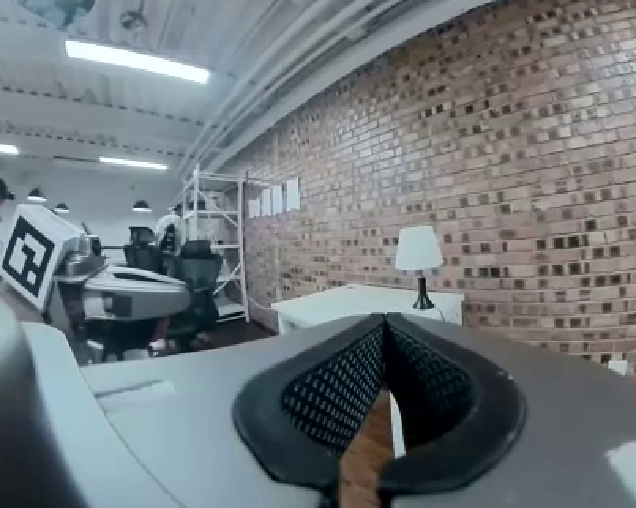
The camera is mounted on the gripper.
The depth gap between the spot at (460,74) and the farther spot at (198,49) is 1.01 m.
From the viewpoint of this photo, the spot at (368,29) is 1.32 m away.
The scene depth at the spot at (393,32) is 1.15 m.
